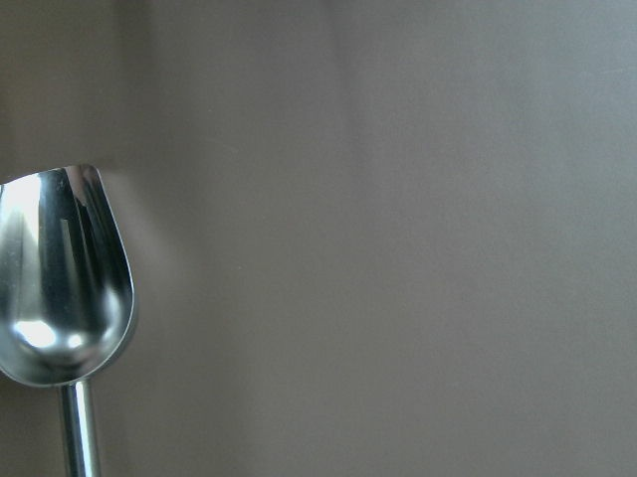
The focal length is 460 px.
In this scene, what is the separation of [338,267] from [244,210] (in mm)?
79

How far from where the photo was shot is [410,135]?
32.9cm

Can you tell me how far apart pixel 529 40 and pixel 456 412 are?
0.273 meters

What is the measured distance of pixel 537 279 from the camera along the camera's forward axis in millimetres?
329

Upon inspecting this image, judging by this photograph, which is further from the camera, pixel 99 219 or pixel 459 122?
pixel 459 122

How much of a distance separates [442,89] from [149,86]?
0.209 m

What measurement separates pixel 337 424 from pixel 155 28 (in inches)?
12.25

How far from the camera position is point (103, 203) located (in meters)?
0.309

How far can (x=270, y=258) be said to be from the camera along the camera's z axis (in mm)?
327

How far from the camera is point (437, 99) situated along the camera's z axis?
1.083 feet

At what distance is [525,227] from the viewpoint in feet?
1.080

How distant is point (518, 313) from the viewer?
1.077ft

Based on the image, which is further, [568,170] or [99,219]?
[568,170]

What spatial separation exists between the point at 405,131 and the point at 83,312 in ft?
0.832

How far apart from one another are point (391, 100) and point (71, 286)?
10.02 inches

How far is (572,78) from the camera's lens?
13.04 inches

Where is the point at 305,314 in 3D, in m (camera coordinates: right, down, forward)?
(-0.010, 0.055, 0.327)

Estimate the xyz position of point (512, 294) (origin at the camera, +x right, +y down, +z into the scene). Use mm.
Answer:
(137, 41, 328)

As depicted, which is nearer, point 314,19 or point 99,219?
point 99,219

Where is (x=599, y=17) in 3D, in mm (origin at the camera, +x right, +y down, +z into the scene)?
(203, -160, 332)

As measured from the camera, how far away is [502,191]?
0.329 meters
